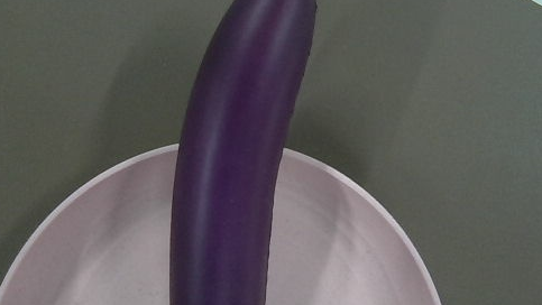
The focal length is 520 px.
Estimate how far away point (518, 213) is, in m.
0.262
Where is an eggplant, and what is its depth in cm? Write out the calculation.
Pixel: (240, 105)
Endpoints: (177, 160), (276, 174)
Apparent span = sqrt((276 - 177)**2 + (174 - 160)**2) = 100 px
True span ~ 3.9 cm
Distance from the camera = focal length * true span / apparent span = 520 * 3.9 / 100 = 20.3 cm
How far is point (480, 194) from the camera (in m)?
0.262
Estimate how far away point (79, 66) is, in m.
0.264
